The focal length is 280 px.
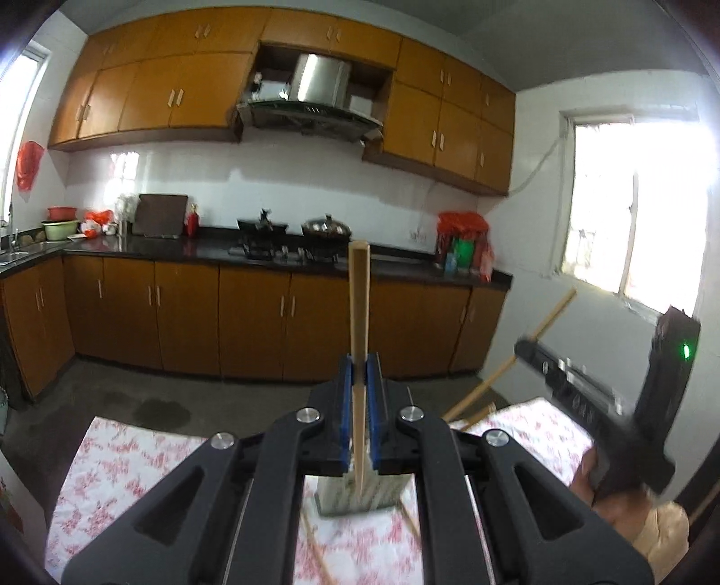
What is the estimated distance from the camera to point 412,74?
55.41 inches

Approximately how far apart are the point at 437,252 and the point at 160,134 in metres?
2.243

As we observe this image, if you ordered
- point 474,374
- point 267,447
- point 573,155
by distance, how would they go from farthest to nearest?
point 474,374 > point 573,155 > point 267,447

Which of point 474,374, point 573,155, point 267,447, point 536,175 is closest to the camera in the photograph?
point 267,447

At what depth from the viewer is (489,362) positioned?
2.006 meters

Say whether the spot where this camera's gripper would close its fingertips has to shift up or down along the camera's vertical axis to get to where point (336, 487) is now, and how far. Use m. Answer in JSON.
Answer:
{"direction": "down", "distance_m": 0.216}

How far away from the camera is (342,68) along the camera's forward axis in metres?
1.336

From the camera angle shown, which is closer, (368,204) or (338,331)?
(338,331)

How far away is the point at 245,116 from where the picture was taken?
134.1cm

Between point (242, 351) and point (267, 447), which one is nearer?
point (267, 447)

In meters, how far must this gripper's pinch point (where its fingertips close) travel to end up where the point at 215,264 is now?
1.361

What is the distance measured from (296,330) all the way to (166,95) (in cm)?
167.4

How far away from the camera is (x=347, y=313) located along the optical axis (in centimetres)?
156.3

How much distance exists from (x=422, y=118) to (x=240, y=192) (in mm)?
1330

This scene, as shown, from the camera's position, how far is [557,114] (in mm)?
1326

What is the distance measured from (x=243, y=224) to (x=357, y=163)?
956 millimetres

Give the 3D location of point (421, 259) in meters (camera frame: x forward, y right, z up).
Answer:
(2.222, 0.521, 0.282)

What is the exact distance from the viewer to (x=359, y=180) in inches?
75.49

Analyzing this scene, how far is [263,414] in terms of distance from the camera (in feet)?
4.358

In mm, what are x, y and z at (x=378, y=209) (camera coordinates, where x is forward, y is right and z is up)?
(2020, 153, 636)

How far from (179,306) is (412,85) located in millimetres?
1975

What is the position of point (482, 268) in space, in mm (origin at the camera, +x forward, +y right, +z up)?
(1897, 914, 188)

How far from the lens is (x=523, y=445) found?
52.1cm

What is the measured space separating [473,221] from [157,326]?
2357 millimetres

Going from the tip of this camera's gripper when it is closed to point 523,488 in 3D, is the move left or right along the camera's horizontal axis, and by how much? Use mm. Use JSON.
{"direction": "right", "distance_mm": 42}

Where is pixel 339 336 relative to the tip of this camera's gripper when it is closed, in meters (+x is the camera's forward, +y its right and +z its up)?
(1.465, -0.109, -0.212)
